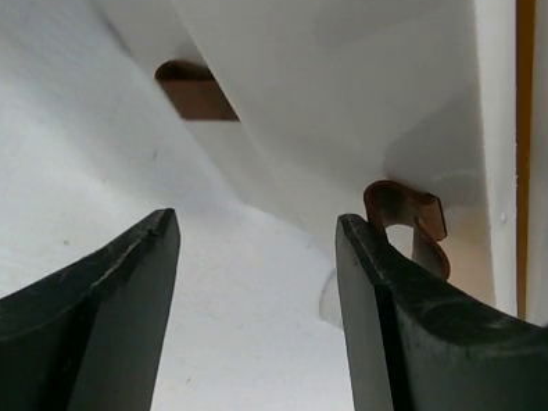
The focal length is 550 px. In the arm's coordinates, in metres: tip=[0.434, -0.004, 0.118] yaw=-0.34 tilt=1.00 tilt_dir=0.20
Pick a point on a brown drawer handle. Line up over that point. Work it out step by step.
Brown drawer handle: at (404, 215)
Spot straight below the gripper: (57, 141)
Error right in the picture ≈ 0.015 m
Error up in the picture ≈ 0.008 m (measured in the arm's xy plane; from this camera angle, the point appears below the landing spot)
Picture right, in the arm's axes = (cos(yaw), sin(yaw)) = (cos(-0.34), sin(-0.34)) = (0.943, -0.333)
Picture up, in the arm's axes = (-sin(yaw), cos(yaw)) = (0.333, 0.943)
Move = error right × picture right + error up × picture up = 0.015 × (0.943, -0.333) + 0.008 × (0.333, 0.943) = (0.017, 0.003) m
Target = tip + move = (0.434, -0.004) + (0.017, 0.003) = (0.451, -0.001) m
Distance to move = √(0.017² + 0.003²) = 0.017 m
Already lined up (within 0.02 m)? 0.017 < 0.02, so yes
